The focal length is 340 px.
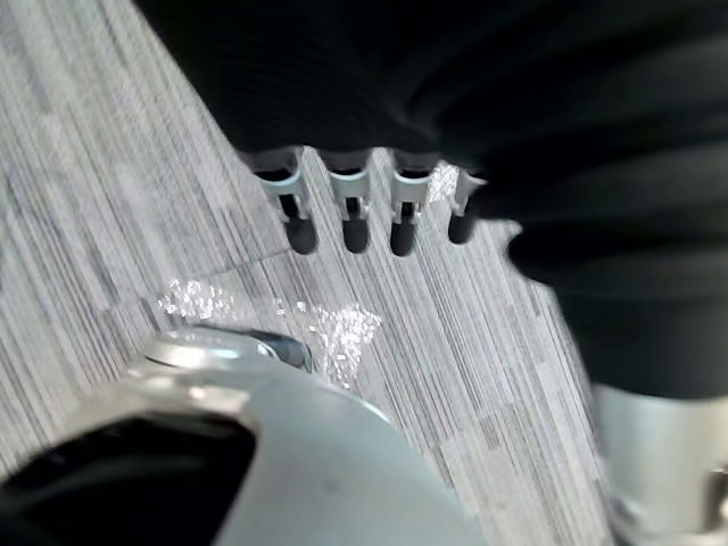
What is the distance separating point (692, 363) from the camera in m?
0.07

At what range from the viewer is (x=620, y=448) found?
84 mm

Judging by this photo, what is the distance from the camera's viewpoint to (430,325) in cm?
56.2

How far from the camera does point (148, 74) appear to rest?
45.0 cm

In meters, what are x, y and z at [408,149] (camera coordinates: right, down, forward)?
(0.010, -0.037, 0.095)

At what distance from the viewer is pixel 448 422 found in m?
0.57

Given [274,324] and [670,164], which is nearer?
[670,164]

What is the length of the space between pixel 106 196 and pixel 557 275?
54.5cm

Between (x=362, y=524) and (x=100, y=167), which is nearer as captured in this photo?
(x=362, y=524)

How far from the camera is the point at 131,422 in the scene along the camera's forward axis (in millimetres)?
156

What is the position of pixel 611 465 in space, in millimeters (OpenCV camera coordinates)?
(62, 47, 90)

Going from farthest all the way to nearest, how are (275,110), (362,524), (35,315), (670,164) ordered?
(35,315), (362,524), (275,110), (670,164)

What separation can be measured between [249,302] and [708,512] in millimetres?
480

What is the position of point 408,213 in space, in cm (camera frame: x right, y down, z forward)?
(1.7, -3.4, 16.5)

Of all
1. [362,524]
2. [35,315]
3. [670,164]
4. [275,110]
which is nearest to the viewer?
[670,164]

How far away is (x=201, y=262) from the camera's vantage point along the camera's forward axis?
1.542 feet

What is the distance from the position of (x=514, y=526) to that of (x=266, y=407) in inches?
25.53

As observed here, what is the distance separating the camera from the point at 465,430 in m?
0.58

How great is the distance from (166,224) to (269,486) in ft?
1.46

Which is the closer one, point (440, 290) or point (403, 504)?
point (403, 504)

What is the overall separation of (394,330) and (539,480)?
0.39 metres

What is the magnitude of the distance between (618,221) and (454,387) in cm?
55.6

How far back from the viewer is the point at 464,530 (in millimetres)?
155
